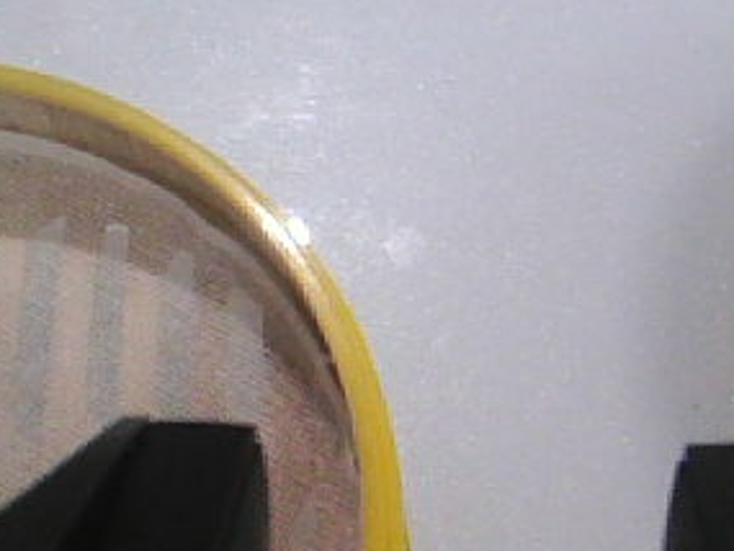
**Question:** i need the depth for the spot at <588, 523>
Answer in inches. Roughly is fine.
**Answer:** It's roughly 12in from the lens.

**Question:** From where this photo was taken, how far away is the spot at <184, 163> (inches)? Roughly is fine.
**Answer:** About 11in from the camera.

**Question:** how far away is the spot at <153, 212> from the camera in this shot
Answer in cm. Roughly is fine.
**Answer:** 30cm.

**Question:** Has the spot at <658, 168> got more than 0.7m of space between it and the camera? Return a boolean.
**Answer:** false

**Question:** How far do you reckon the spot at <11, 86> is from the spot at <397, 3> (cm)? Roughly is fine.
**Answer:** ~12cm

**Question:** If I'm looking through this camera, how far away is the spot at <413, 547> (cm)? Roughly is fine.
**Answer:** 30cm, roughly.

